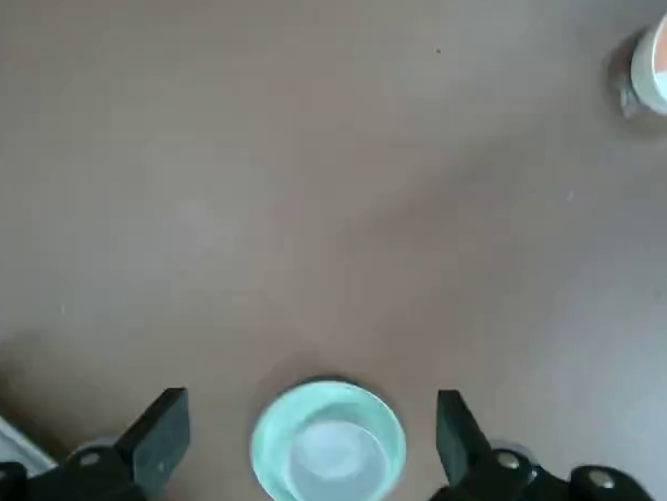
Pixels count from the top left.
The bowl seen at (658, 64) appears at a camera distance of 0.43 m.
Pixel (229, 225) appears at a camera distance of 0.48 m.
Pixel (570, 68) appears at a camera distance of 0.46 m.
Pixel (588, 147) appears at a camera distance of 0.48 m.
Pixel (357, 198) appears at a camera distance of 0.48 m.
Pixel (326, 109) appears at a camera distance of 0.46 m.
